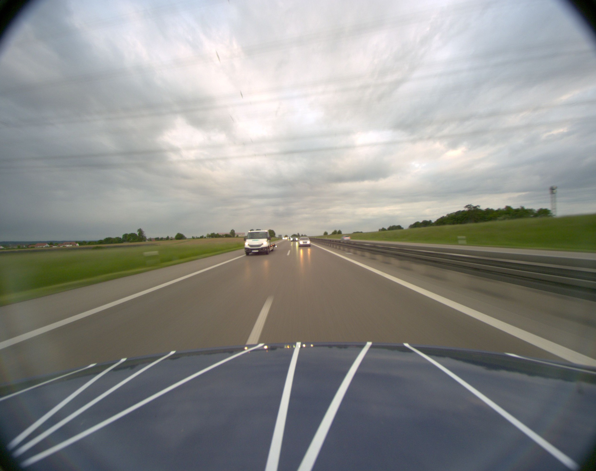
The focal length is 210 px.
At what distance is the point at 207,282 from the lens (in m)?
8.14

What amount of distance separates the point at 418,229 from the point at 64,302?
5657 cm

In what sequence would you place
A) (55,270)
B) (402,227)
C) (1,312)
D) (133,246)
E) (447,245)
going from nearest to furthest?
(1,312) → (55,270) → (133,246) → (447,245) → (402,227)

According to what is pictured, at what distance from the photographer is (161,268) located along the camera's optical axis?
1234 centimetres

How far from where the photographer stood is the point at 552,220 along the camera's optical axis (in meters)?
25.2

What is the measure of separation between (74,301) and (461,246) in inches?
1251

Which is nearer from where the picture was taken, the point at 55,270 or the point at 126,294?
the point at 126,294

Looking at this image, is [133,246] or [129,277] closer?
[129,277]

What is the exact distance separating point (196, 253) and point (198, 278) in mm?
13114

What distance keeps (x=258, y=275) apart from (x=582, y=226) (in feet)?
99.8

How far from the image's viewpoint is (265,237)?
19.3 m

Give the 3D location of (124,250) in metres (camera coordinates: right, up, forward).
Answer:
(-15.16, -1.06, 18.14)

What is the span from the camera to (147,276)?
10.0m

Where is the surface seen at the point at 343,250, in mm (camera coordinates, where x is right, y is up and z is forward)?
(4945, -1372, 23544)

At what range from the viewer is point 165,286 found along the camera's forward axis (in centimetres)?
762

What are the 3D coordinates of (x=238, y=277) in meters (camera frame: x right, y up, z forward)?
(-2.54, -1.66, 8.77)

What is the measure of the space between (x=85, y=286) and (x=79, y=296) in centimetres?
151

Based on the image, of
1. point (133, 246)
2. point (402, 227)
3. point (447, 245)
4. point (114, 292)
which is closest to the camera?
point (114, 292)

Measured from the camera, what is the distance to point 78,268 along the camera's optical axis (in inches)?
371

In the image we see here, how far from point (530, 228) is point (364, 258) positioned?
2479cm

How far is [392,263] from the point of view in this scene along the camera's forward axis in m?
12.2

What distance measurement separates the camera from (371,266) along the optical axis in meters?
10.8

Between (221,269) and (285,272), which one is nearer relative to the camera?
(285,272)
